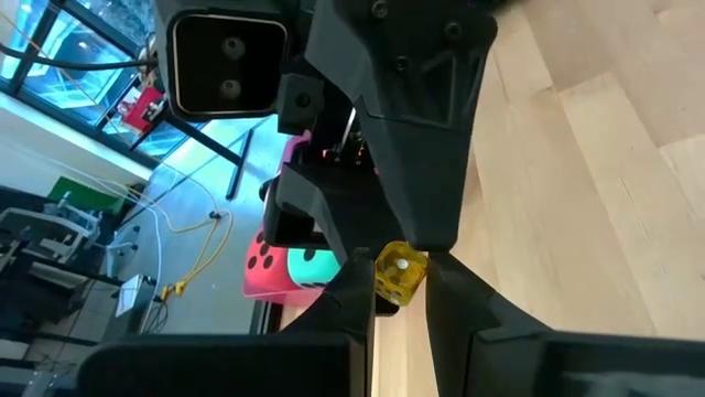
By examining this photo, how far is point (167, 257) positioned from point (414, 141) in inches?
138.32

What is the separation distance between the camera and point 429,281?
8.3 cm

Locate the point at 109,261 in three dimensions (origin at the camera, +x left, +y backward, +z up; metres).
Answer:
(2.741, -3.932, -0.674)

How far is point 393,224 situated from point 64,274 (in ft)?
12.491

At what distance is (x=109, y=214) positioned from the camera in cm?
418.1

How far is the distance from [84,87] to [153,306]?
2295 millimetres

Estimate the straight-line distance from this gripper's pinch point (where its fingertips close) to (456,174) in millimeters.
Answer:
35

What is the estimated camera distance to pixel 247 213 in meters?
2.564

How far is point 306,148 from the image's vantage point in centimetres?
18.0

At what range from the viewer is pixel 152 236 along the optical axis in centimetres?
364.9

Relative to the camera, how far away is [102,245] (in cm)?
403.5

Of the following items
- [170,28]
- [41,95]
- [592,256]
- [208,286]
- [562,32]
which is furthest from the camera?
[41,95]

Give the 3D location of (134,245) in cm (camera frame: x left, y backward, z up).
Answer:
(241.7, -387.3, -48.2)

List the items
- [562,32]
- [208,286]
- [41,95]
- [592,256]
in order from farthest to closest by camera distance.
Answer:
[41,95], [208,286], [562,32], [592,256]

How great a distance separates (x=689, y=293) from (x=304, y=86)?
0.274 metres

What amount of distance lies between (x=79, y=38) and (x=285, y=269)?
378.0 centimetres

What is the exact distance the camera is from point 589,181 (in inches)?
11.67

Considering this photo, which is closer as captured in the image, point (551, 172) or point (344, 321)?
point (344, 321)

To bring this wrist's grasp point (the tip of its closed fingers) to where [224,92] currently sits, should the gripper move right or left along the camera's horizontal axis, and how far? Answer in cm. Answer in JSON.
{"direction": "left", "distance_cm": 6.9}

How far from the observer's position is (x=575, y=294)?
0.269 m

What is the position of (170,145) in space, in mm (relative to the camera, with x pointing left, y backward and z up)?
(2157, -4122, 653)

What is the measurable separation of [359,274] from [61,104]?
4670mm

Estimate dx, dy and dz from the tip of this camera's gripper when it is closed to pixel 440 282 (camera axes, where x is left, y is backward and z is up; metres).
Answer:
(-0.009, 0.029, 0.001)

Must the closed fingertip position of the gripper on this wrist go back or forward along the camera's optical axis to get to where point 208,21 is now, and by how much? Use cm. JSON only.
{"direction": "forward", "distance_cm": 2.8}

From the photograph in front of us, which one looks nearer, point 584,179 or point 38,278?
point 584,179

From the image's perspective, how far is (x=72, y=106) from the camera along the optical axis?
3593 mm

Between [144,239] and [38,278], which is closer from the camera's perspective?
[38,278]
